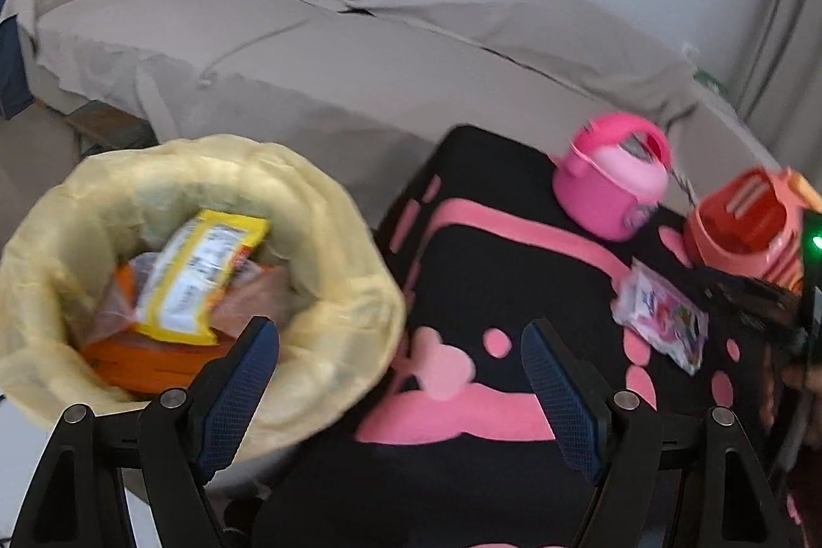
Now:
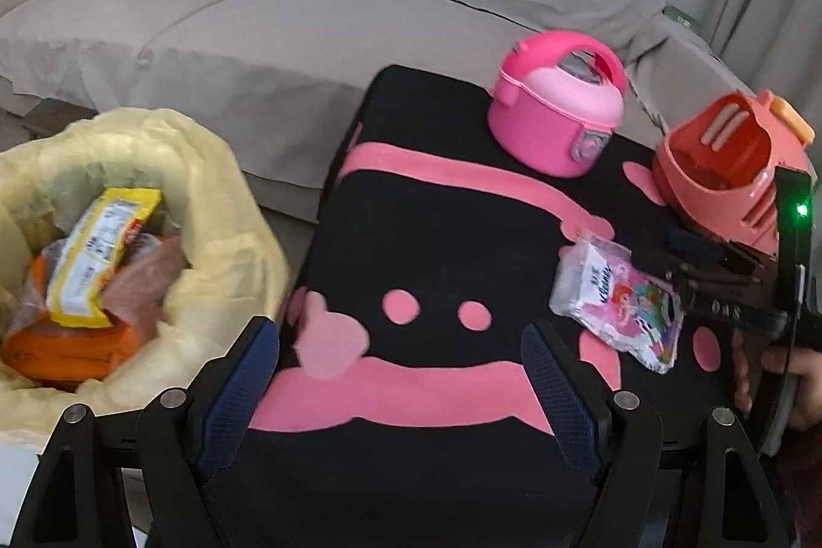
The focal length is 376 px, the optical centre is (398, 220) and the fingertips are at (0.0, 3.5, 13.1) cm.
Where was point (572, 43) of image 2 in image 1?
[632, 126]
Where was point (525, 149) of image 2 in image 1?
[586, 215]
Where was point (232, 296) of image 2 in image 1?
[364, 328]
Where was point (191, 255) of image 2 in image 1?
[318, 287]
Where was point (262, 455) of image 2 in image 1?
[381, 465]
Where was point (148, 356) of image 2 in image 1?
[286, 378]
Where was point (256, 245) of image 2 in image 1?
[383, 285]
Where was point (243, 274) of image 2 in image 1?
[373, 309]
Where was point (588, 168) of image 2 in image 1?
[635, 233]
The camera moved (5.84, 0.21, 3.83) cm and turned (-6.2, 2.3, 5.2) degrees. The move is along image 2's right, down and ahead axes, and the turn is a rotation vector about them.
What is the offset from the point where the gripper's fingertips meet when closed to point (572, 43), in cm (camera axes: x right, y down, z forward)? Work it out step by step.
In image 1: (632, 126)
Lens distortion: too large to triangulate
Depth: about 24.8 cm
Right of the camera: about 13.6 cm
Down from the camera: about -13.8 cm
From the fingertips = (right, down, depth) - fingertips = (13.6, -13.8, 24.8) - (0.0, 3.5, 13.1) = (13.6, -17.3, 11.7) cm
Would closing now pinch that exact spot? no
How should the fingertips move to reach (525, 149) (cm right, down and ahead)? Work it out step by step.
In image 1: (586, 215)
Lens distortion: too large to triangulate
Depth: about 29.6 cm
Right of the camera: about 10.6 cm
Down from the camera: about -5.8 cm
From the fingertips = (right, down, depth) - fingertips = (10.6, -5.8, 29.6) - (0.0, 3.5, 13.1) = (10.6, -9.3, 16.5) cm
Would closing now pinch that exact spot? no
